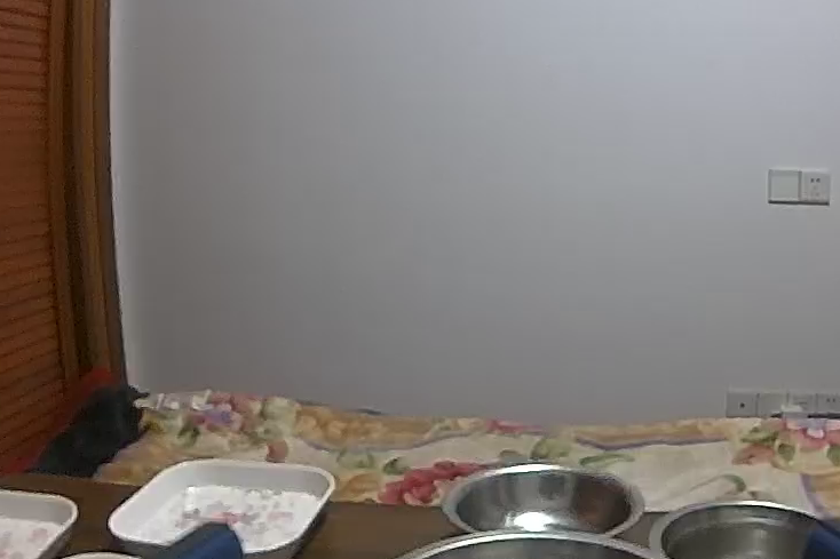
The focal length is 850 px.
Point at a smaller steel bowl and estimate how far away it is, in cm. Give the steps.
Pixel: (532, 495)
Opposite edges: (447, 496), (641, 501)
Size in pixels = √((641 - 447)² + (501 - 496)²) = 194 px
Real size ≈ 13.5 cm
Depth = focal length · real size / size in pixels = 850 · 13.5 / 194 = 59.1 cm
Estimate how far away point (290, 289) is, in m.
2.394
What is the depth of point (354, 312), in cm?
238.6
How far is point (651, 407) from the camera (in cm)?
234.6
